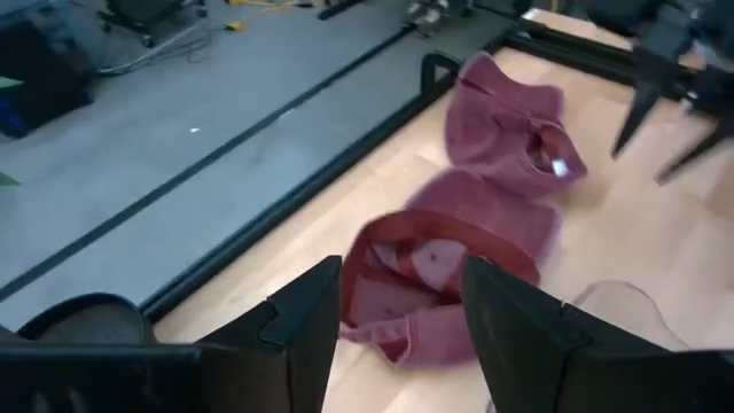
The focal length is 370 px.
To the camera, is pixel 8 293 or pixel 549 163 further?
pixel 8 293

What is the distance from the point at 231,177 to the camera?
178.5 centimetres

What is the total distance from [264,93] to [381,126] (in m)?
1.856

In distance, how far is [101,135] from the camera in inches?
81.75

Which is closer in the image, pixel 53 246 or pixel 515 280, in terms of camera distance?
pixel 515 280

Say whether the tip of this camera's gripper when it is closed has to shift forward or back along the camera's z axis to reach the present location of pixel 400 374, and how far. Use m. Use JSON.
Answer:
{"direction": "forward", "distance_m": 0.244}

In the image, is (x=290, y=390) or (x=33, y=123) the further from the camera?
(x=33, y=123)

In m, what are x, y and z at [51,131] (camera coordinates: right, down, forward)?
(-1.859, -0.459, 2.138)

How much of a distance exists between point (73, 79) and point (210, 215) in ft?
4.674

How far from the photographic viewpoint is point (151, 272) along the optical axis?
1.466 m

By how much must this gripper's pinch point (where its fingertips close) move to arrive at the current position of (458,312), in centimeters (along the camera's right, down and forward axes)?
(6.5, 6.9, 21.0)

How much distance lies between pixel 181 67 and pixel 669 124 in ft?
8.971

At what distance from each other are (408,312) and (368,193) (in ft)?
0.589

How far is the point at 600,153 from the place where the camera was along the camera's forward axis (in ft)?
1.694

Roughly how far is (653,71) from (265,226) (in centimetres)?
41.2

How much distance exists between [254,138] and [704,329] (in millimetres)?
1927

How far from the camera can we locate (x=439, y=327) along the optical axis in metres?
0.318

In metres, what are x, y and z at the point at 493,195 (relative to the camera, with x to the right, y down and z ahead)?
(0.158, -0.019, 0.476)

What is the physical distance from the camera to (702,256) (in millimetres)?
404

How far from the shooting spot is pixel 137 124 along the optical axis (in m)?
2.115

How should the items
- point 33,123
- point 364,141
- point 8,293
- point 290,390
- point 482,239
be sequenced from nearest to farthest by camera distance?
1. point 290,390
2. point 482,239
3. point 364,141
4. point 8,293
5. point 33,123

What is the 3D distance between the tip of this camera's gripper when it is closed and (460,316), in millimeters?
231

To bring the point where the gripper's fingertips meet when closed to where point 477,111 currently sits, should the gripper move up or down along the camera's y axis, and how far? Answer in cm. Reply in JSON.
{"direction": "up", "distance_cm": 15.3}

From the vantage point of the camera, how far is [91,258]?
1.539 meters

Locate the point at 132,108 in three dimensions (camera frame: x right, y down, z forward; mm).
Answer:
(-1441, -616, 2229)

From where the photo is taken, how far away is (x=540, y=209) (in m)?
0.435

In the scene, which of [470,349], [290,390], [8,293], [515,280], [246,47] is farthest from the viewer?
[246,47]
